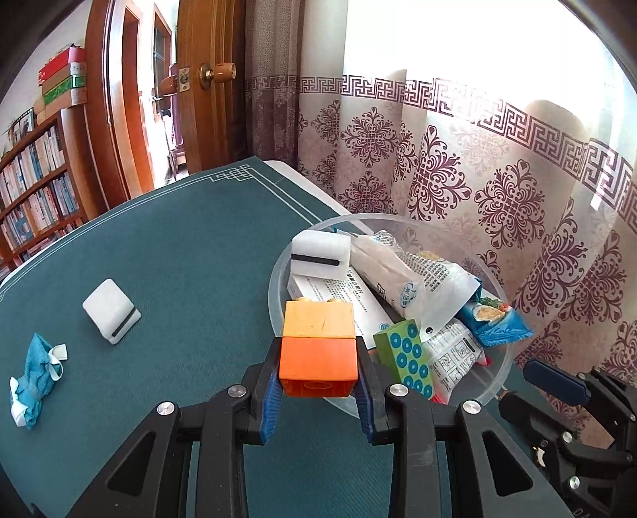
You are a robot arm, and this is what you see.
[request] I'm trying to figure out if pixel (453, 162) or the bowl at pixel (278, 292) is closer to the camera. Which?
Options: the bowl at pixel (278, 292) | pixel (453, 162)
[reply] the bowl at pixel (278, 292)
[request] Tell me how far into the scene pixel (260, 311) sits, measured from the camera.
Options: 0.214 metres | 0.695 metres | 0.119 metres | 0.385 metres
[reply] 0.214 metres
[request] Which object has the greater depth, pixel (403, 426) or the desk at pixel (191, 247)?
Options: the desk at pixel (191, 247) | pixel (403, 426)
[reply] the desk at pixel (191, 247)
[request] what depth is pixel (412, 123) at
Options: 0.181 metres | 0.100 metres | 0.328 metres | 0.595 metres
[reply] 0.328 metres
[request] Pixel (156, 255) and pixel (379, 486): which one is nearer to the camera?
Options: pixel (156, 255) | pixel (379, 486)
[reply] pixel (379, 486)
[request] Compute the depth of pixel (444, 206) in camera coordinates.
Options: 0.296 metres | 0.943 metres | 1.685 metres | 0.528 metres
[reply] 0.296 metres
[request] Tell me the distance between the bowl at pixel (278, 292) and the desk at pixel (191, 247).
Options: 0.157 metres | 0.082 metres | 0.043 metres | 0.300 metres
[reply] 0.157 metres
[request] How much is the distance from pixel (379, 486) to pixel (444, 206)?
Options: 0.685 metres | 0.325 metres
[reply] 0.325 metres
